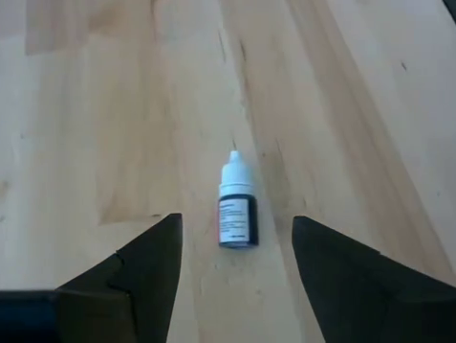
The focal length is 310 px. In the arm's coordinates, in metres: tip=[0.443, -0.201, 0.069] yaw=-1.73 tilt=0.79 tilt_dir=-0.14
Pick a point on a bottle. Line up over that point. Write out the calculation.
Bottle: at (238, 217)
Where the gripper would land: (234, 247)
Offset right in the image ≈ 0.002 m
Offset up in the image ≈ 0.012 m
Image right, in the arm's axes = (cos(yaw), sin(yaw)) = (cos(-1.73), sin(-1.73)) = (-0.159, -0.987)
Image up, in the arm's axes = (-sin(yaw), cos(yaw)) = (0.987, -0.159)
Move = offset right × image right + offset up × image up = 0.002 × (-0.159, -0.987) + 0.012 × (0.987, -0.159) = (0.012, -0.004) m
New position = tip + move = (0.443, -0.201) + (0.012, -0.004) = (0.455, -0.205) m
Distance to move = √(0.012² + (-0.004)²) = 0.013 m
Lined up already (within 0.02 m)? 0.013 < 0.02, so yes
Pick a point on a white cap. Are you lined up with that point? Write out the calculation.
White cap: at (236, 185)
Where the gripper would land: (234, 247)
Offset right in the image ≈ 0.001 m
Offset up in the image ≈ 0.029 m
Image right, in the arm's axes = (cos(yaw), sin(yaw)) = (cos(-1.73), sin(-1.73)) = (-0.159, -0.987)
Image up, in the arm's axes = (-sin(yaw), cos(yaw)) = (0.987, -0.159)
Move = offset right × image right + offset up × image up = 0.001 × (-0.159, -0.987) + 0.029 × (0.987, -0.159) = (0.028, -0.006) m
New position = tip + move = (0.443, -0.201) + (0.028, -0.006) = (0.471, -0.207) m
Distance to move = √(0.028² + (-0.006)²) = 0.029 m
Lined up (within 0.02 m)? 0.029 ≥ 0.02, so no
